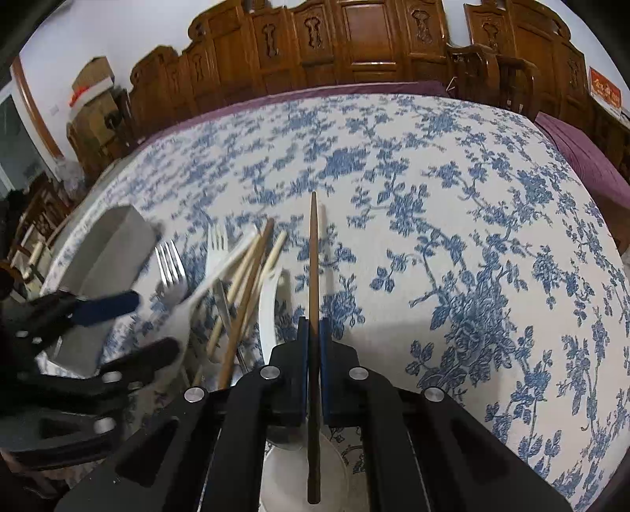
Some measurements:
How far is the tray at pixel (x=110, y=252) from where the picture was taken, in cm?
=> The tray at pixel (x=110, y=252) sits about 18.6 cm away.
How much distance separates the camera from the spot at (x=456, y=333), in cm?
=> That's 12.6 cm.
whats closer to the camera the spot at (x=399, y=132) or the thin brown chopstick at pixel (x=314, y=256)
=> That's the thin brown chopstick at pixel (x=314, y=256).
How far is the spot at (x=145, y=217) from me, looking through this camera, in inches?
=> 11.7 in.
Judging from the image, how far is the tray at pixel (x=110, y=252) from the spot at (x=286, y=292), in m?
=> Close to 0.194 m.
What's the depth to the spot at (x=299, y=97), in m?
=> I'd say 0.812 m.
